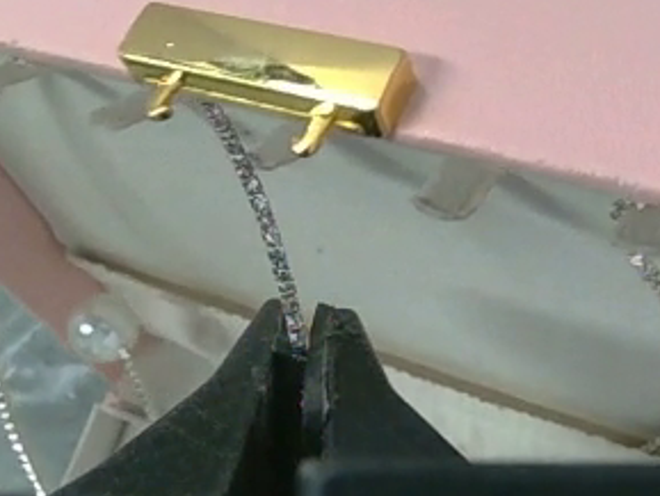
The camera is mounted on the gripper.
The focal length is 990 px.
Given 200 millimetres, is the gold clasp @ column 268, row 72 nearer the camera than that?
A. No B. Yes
B. Yes

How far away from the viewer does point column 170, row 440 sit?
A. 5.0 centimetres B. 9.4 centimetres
B. 9.4 centimetres

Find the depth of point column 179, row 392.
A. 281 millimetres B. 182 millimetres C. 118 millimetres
A. 281 millimetres

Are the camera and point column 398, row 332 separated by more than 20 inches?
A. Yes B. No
B. No

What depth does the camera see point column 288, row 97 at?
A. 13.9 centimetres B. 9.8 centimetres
B. 9.8 centimetres

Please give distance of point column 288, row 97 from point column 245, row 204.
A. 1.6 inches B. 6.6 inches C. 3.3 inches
C. 3.3 inches

